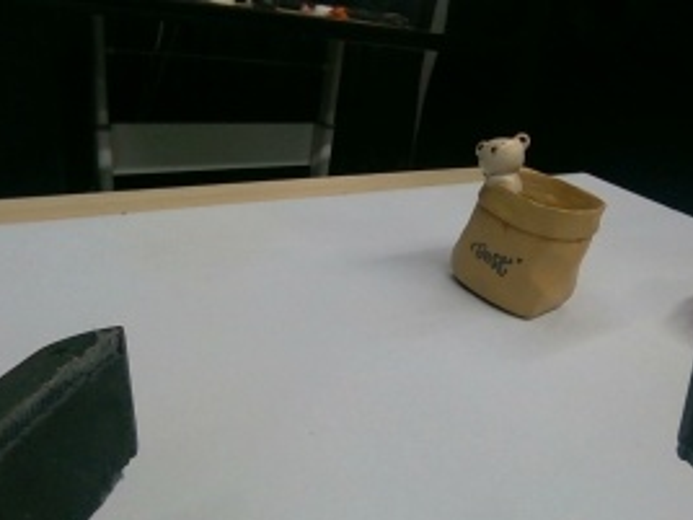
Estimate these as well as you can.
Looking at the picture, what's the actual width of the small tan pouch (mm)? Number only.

73

